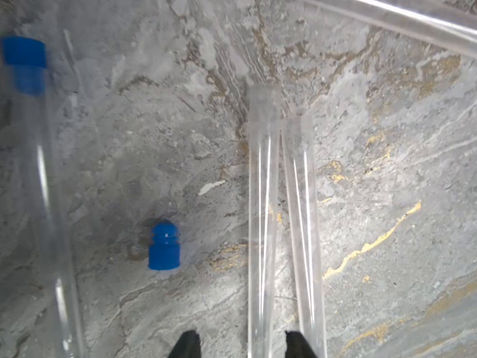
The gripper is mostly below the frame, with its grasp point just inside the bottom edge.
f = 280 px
* **the test tube located at <24, 54> left or right of hand:** left
* **sideways and up-down TCP shift to the blue stopper located at <164, 251>:** left 4.1 cm, then up 0.2 cm
* **gripper line to the test tube located at <24, 54>, vertical (wrist cam):** up 8.4 cm
* **end effector approach offset of the test tube located at <24, 54>:** 7.6 cm
* **the blue stopper located at <164, 251> approach depth from the fingertips:** 4.9 cm
